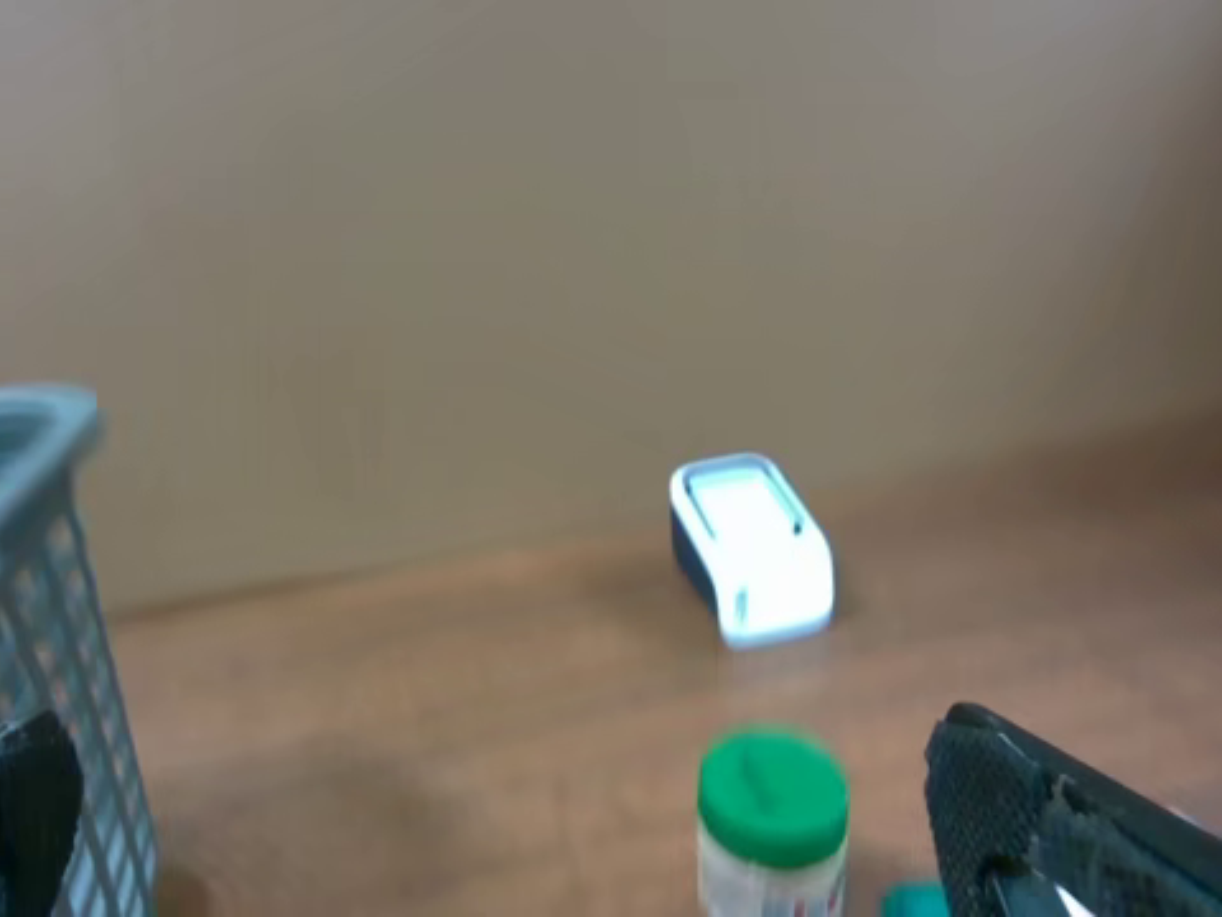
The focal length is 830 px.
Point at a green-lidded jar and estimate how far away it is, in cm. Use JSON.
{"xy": [772, 788], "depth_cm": 36.9}
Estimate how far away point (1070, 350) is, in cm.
78.0
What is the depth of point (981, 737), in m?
0.08
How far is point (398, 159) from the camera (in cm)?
60.6
